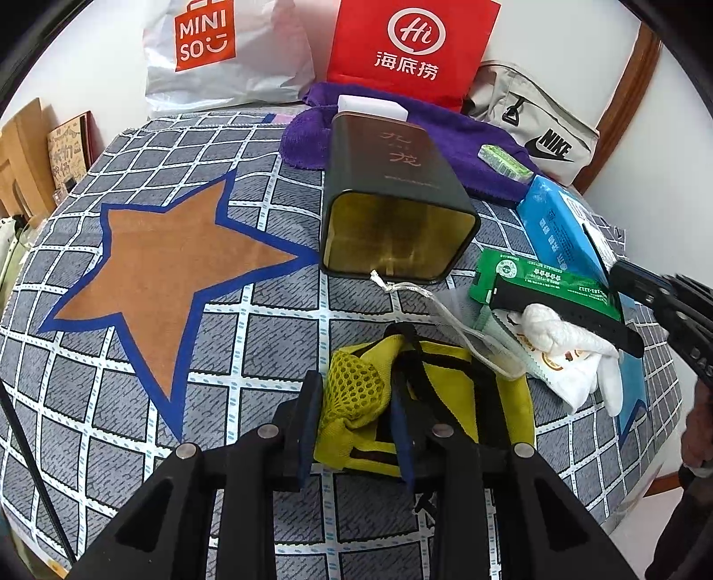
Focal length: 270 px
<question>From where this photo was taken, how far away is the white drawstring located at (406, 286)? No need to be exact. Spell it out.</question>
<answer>six inches</answer>
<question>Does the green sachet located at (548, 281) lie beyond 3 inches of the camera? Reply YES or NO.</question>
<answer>YES</answer>
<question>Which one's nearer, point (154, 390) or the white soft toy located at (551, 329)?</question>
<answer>point (154, 390)</answer>
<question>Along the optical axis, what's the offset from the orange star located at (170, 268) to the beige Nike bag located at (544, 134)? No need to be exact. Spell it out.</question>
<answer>eight inches</answer>
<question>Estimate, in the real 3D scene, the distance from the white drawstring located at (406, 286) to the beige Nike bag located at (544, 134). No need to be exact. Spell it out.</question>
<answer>nineteen inches</answer>
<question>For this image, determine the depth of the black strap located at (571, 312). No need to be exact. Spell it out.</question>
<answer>five inches</answer>
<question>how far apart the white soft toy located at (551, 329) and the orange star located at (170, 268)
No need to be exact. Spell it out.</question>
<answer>nine inches</answer>
